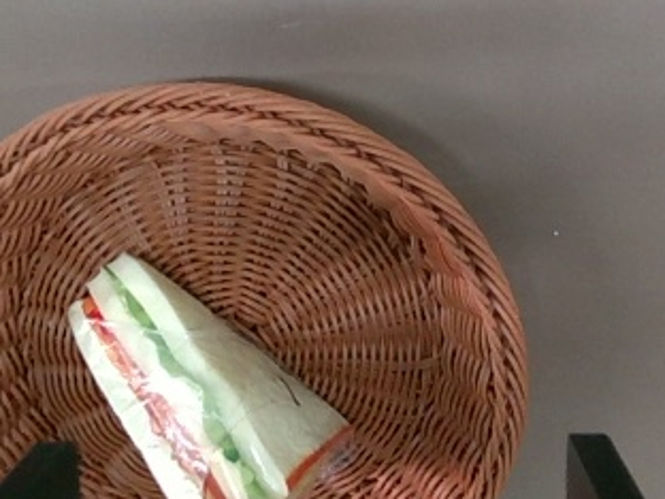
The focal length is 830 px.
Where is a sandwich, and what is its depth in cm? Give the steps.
Location: (205, 410)
Edges: (146, 463), (247, 339)
Size in pixels = sqrt((247 - 146)**2 + (463 - 339)**2) = 160 px
Real size ~ 7.1 cm
Depth = focal length * real size / size in pixels = 830 * 7.1 / 160 = 36.8 cm
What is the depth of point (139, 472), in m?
0.45
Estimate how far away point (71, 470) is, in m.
0.13
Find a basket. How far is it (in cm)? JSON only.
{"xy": [395, 265], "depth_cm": 41.8}
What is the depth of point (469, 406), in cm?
41.1
